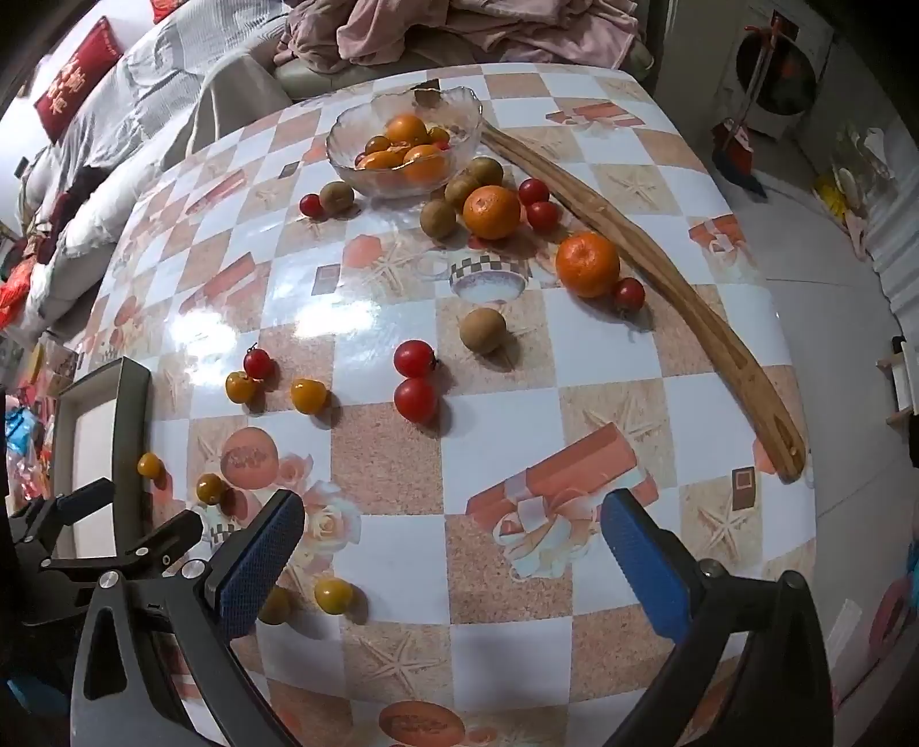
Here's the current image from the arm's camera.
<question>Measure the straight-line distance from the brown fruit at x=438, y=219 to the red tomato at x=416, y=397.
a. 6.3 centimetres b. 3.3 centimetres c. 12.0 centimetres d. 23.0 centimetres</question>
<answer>c</answer>
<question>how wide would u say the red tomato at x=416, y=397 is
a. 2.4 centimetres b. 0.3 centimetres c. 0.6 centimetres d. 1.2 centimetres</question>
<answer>a</answer>
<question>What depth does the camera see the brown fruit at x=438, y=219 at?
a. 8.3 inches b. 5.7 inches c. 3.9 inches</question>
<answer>a</answer>
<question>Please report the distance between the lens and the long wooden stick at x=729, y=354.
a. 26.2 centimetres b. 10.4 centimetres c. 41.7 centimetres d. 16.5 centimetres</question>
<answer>d</answer>
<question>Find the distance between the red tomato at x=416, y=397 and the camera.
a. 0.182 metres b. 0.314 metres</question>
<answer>a</answer>
